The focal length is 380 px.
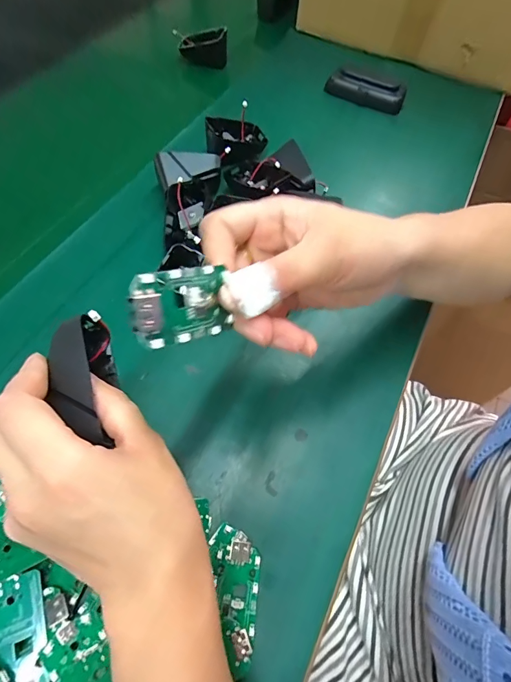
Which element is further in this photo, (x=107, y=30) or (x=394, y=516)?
(x=107, y=30)

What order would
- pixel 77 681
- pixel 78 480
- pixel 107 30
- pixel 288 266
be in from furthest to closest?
pixel 107 30 > pixel 77 681 > pixel 288 266 > pixel 78 480

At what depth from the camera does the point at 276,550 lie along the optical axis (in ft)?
1.188

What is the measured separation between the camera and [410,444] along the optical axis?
1.322 feet

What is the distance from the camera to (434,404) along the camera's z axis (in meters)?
0.429

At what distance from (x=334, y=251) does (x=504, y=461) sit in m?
0.196

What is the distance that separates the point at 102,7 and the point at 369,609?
179.6cm

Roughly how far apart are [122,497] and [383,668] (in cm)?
30.0

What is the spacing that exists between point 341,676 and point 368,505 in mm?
137

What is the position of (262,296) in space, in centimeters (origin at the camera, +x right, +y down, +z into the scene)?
(0.3, -2.1, 17.4)

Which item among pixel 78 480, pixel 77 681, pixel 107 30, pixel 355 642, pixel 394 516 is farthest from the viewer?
pixel 107 30

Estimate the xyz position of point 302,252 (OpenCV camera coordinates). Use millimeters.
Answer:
(23, -43, 184)

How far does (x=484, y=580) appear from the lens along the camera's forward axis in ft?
0.724

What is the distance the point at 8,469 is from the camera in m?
0.153

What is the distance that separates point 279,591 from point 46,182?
1.535 meters

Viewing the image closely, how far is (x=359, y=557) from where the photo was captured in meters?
0.353

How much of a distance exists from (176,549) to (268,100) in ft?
2.265

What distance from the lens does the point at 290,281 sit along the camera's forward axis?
0.579 ft

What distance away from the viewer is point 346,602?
330mm

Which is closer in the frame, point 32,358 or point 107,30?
point 32,358

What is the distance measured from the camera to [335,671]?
0.308 m

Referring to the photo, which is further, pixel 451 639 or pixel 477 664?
pixel 451 639

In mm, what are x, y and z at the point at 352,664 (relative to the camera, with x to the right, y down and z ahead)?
(80, 267, 310)
